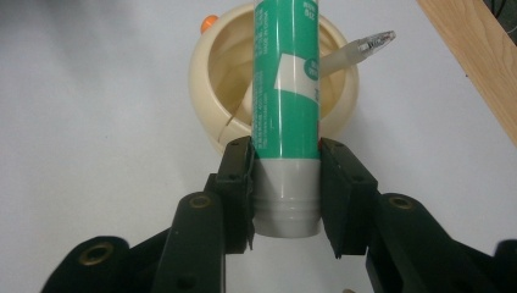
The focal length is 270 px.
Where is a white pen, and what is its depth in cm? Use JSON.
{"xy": [350, 54], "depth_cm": 13.8}
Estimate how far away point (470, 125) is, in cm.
25.4
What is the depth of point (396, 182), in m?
0.24
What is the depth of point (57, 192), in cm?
22.0
